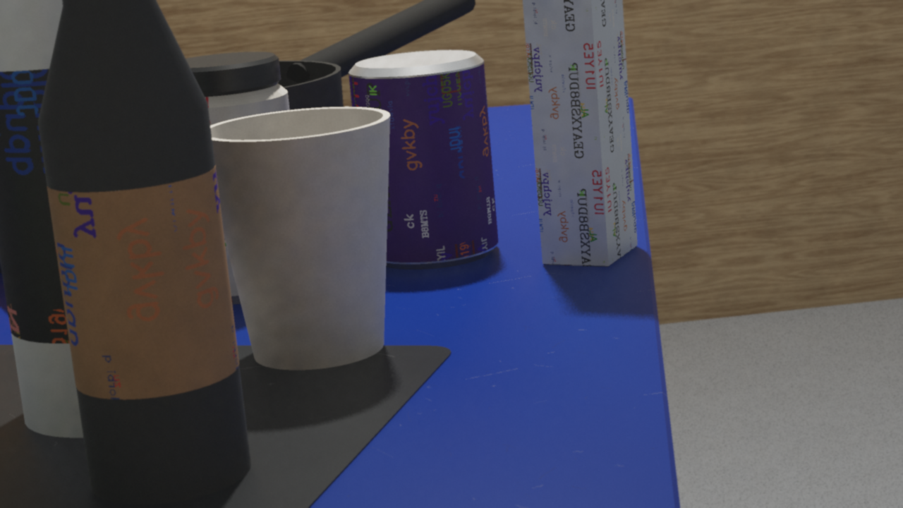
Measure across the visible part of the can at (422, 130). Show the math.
Actual span ≈ 11.9 cm
Edges: (414, 52), (436, 267)
Span in pixels = √((436 − 414)² + (267 − 52)²) = 216 px
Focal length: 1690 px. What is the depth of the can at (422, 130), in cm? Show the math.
Depth = focal length × actual span / span in pixels = 1690 × 11.9 / 216 = 93.1 cm
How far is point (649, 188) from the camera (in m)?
3.462
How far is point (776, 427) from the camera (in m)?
2.871
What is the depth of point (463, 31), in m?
3.355
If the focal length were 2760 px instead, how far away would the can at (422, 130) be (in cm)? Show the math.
Depth = focal length × actual span / span in pixels = 2760 × 11.9 / 216 = 152.1 cm
